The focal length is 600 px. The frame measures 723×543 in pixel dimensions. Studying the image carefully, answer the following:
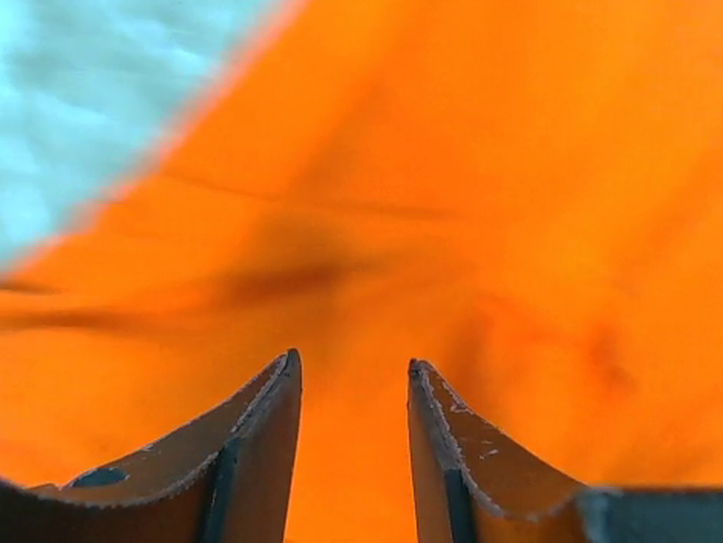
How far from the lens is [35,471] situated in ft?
0.707

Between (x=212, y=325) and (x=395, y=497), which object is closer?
(x=212, y=325)

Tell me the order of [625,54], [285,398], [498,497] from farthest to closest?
[625,54] > [285,398] > [498,497]

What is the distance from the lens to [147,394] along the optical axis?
22.1 cm

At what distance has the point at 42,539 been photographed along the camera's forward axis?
0.043 metres

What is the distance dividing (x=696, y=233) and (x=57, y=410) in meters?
0.262

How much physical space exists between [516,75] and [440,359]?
0.113 m

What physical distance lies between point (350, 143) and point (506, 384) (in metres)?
0.115

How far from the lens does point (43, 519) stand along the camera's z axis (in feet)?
0.138

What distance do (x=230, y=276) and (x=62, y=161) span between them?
7.0 centimetres

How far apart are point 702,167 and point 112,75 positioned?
0.233 m

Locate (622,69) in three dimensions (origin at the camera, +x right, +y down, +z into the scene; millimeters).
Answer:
(103, -79, 236)

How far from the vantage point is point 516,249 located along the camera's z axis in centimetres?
23.7

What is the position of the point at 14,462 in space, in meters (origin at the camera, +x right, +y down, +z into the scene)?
(-0.125, 0.069, 0.214)

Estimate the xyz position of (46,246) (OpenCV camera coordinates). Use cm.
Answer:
(-11.1, -0.9, 21.4)

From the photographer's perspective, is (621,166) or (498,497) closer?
(498,497)

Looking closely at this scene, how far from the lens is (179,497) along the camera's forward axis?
65 mm

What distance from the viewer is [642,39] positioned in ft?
0.776

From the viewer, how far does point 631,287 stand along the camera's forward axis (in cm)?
24.7

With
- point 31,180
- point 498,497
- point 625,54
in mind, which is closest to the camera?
point 498,497

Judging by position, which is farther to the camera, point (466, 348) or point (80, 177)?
point (466, 348)

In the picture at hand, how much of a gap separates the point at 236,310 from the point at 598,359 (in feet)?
0.492

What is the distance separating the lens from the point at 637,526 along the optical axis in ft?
0.102
